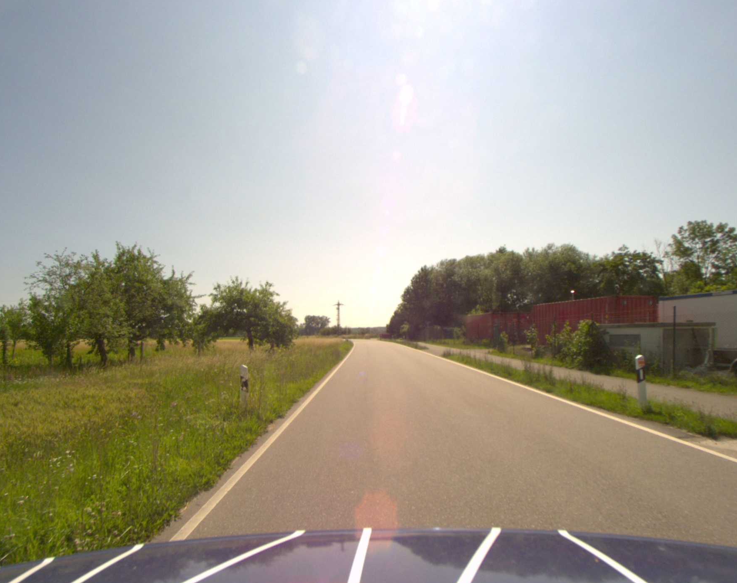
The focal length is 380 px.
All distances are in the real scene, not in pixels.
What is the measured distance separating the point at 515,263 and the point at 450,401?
61114 millimetres

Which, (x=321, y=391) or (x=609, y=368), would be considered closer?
(x=321, y=391)

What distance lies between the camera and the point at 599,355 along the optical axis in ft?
43.7

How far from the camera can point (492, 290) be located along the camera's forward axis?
65705 millimetres

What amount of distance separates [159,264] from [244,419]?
1021 inches

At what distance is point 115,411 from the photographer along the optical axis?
6273 millimetres

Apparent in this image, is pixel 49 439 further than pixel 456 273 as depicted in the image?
No

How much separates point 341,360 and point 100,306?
1283 cm

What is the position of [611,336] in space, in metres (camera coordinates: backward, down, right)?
(-13.16, 1.61, 8.47)

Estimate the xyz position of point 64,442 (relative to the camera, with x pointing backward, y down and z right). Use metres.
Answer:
(-4.51, 1.87, -3.76)

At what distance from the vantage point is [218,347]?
28.2 m

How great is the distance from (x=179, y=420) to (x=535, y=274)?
6145 cm

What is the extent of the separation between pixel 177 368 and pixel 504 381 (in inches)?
449

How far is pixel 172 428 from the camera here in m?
5.79

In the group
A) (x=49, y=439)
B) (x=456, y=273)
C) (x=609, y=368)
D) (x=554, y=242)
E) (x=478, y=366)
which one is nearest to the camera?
(x=49, y=439)

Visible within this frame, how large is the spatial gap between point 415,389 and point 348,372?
5.66 meters

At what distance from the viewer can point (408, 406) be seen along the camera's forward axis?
8.45 meters

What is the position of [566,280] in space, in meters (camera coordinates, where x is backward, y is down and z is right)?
(-56.54, -1.39, 29.11)

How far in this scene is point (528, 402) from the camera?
8589 millimetres

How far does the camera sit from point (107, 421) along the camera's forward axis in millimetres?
5417

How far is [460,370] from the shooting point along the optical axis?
16163 mm

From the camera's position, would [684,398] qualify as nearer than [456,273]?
Yes

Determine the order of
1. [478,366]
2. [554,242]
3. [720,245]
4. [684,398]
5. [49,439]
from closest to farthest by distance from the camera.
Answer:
1. [49,439]
2. [684,398]
3. [478,366]
4. [720,245]
5. [554,242]
